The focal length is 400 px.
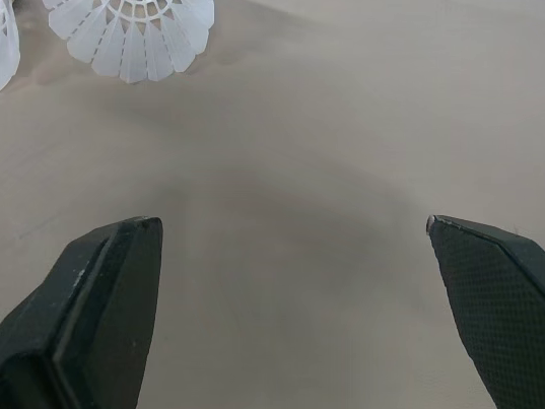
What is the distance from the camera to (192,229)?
12.2 centimetres

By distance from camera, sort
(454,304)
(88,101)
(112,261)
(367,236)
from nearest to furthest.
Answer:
(112,261), (454,304), (367,236), (88,101)

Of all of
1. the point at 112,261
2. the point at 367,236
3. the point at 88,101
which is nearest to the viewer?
the point at 112,261

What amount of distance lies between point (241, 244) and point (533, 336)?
75mm

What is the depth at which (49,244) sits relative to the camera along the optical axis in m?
0.12

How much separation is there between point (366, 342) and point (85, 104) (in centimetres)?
13.4

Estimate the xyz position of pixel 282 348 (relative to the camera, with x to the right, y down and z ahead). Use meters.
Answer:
(0.002, 0.035, 0.098)

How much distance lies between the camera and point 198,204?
12.7 cm

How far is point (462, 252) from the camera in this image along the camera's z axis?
8.7 centimetres

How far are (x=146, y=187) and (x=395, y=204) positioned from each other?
0.08m

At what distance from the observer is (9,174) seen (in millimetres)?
135

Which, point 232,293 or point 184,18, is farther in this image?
point 184,18

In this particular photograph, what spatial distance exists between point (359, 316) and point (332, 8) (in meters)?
0.14

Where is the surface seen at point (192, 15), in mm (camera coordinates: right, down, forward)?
(-33, -77, 158)

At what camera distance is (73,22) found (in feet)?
0.51

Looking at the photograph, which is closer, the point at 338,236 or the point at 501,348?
the point at 501,348

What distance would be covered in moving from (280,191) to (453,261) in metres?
0.06

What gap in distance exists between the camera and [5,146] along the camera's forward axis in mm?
142

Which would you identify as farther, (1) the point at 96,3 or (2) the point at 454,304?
(1) the point at 96,3

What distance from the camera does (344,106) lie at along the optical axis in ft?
0.50

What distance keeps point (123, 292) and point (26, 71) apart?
143 mm

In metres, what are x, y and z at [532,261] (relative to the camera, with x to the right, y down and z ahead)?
(0.046, 0.010, 0.071)

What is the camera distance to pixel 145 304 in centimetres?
7.9
